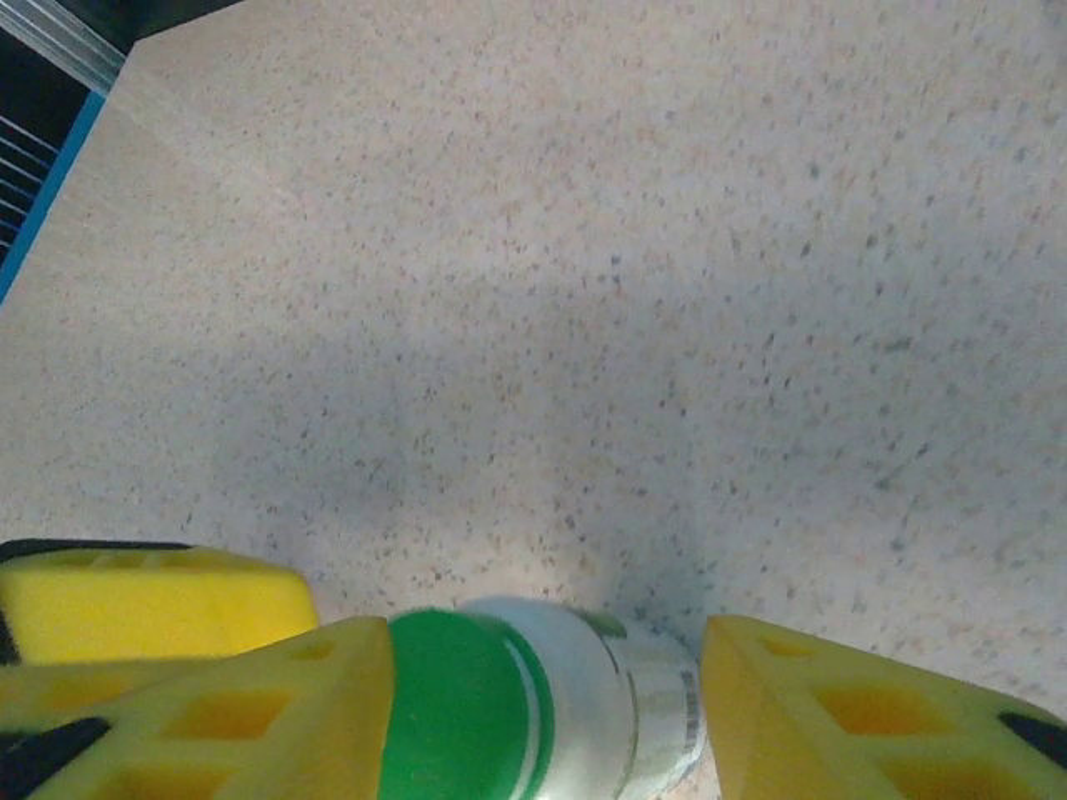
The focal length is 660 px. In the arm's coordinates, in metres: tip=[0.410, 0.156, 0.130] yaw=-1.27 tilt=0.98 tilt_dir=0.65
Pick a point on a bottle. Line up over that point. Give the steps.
Bottle: pixel (527, 699)
Going straight down, the gripper lands at: (738, 678)
Gap right in the picture ≈ -0.013 m
Gap up in the picture ≈ -0.006 m
Picture right, in the arm's axes = (cos(yaw), sin(yaw)) = (cos(-1.27), sin(-1.27)) = (0.296, -0.955)
Picture up, in the arm's axes = (-sin(yaw), cos(yaw)) = (0.955, 0.296)
Move = gap right × picture right + gap up × picture up = -0.013 × (0.296, -0.955) + (-0.006) × (0.955, 0.296) = (-0.010, 0.011) m
New position = tip + move = (0.410, 0.156) + (-0.010, 0.011) = (0.400, 0.167) m
Distance to move = √((-0.010)² + 0.011²) = 0.015 m
Already lined up (within 0.02 m)? 0.015 < 0.02, so yes
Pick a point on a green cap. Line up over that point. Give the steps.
Green cap: pixel (457, 742)
Going straight down, the gripper lands at: (738, 678)
Gap right in the picture ≈ -0.020 m
Gap up in the picture ≈ -0.013 m
Picture right, in the arm's axes = (cos(yaw), sin(yaw)) = (cos(-1.27), sin(-1.27)) = (0.296, -0.955)
Picture up, in the arm's axes = (-sin(yaw), cos(yaw)) = (0.955, 0.296)
Move = gap right × picture right + gap up × picture up = -0.020 × (0.296, -0.955) + (-0.013) × (0.955, 0.296) = (-0.018, 0.015) m
New position = tip + move = (0.410, 0.156) + (-0.018, 0.015) = (0.392, 0.171) m
Distance to move = √((-0.018)² + 0.015²) = 0.023 m
Already lined up (within 0.02 m)? 0.023 ≥ 0.02, so no
